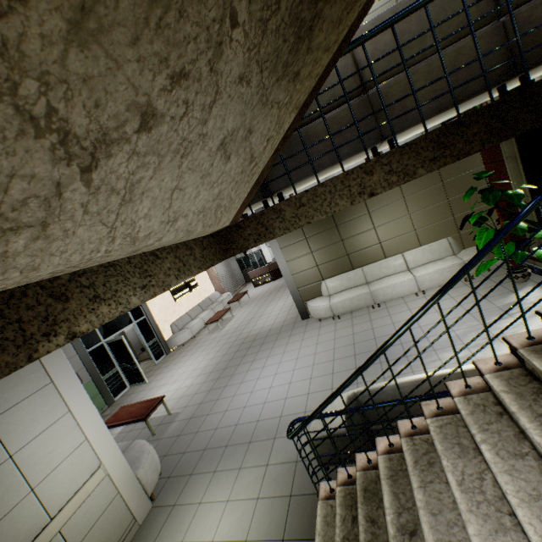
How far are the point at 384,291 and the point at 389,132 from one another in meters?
5.87

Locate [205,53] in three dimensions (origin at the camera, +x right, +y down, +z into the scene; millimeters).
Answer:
(-238, -789, 984)

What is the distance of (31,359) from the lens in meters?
1.06

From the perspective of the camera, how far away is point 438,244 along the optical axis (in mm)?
7676

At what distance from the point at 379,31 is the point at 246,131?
167 centimetres

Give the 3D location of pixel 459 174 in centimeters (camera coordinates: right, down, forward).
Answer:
(505, -258, 726)

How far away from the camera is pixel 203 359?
982cm

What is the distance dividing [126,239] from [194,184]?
0.48m

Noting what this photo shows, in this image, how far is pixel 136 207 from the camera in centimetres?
122

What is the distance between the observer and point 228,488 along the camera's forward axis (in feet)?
13.5

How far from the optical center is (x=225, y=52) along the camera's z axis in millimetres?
1069

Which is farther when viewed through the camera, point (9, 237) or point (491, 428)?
point (491, 428)

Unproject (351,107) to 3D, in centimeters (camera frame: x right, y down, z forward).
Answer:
(75, -153, 253)

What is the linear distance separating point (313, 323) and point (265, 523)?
227 inches

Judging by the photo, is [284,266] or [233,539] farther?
[284,266]

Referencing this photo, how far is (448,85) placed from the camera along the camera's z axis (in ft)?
7.36

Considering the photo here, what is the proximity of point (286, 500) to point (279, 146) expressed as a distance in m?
4.27

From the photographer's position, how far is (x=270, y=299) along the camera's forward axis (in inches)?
556

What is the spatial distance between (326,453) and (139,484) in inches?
122

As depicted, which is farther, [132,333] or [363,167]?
[132,333]

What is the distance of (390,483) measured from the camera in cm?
254

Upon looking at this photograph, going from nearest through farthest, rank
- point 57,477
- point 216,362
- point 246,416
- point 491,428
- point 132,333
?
point 491,428, point 57,477, point 246,416, point 216,362, point 132,333

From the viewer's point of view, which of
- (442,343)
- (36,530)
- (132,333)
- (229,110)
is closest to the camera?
(229,110)
